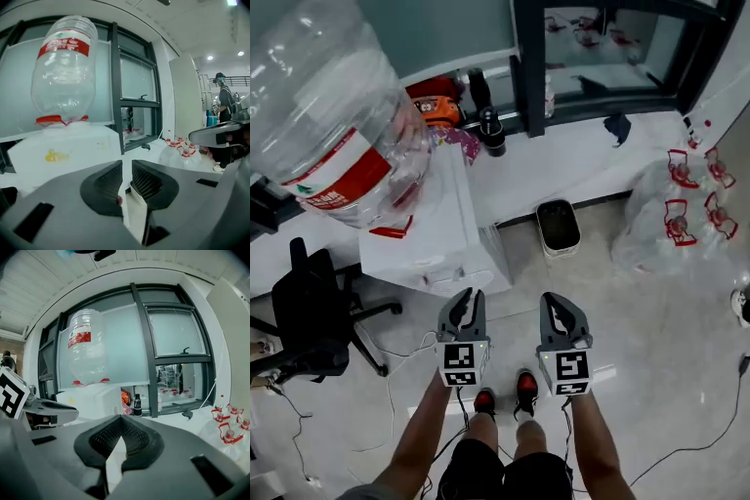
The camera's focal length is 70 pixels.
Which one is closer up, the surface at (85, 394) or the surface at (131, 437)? The surface at (131, 437).
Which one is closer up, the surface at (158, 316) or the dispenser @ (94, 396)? The dispenser @ (94, 396).
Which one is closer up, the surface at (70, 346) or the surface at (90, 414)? The surface at (90, 414).
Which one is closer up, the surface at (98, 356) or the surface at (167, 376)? The surface at (98, 356).
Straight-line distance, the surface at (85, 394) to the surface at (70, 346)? 10.2 inches.
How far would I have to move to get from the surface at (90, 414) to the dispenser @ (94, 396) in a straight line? 3.1 inches.
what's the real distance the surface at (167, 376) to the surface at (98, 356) 48.1 inches.
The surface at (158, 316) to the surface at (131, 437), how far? 49.4 inches.
